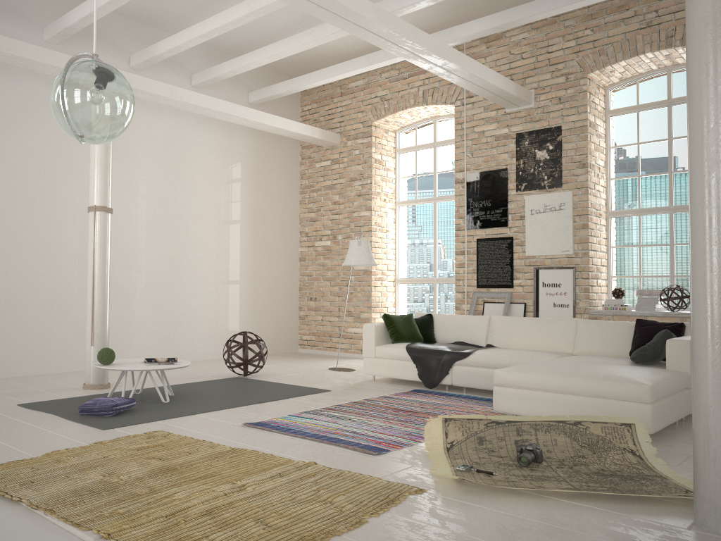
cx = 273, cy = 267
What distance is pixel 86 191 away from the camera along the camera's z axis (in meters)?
8.14

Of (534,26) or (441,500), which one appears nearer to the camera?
(441,500)

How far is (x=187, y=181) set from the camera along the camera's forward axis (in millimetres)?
9296

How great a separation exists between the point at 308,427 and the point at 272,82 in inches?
286

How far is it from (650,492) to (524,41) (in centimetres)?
670

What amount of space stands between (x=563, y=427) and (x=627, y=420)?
39 cm

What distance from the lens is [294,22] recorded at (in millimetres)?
8722

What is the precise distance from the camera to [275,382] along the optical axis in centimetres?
707

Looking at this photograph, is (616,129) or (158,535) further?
(616,129)

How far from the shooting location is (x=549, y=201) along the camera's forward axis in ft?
26.0

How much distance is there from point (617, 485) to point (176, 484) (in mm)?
2334

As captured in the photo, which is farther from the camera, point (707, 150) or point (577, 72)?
point (577, 72)

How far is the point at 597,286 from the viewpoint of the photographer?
307 inches

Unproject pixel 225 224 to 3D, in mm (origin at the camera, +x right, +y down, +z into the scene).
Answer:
(-754, -670, 9800)

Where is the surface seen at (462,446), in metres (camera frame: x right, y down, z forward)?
(1.22, 1.16, 4.07)

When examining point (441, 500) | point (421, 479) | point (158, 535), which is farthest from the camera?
point (421, 479)

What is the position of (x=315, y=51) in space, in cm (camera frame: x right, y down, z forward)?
(64, -336, 975)

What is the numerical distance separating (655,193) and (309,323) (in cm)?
542

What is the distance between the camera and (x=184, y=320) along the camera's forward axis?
9.19 meters

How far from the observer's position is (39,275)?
25.1ft

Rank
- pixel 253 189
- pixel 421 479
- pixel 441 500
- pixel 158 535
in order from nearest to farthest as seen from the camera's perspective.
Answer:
1. pixel 158 535
2. pixel 441 500
3. pixel 421 479
4. pixel 253 189

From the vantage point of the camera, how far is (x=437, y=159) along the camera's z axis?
9.90 meters

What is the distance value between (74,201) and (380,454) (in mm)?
5540
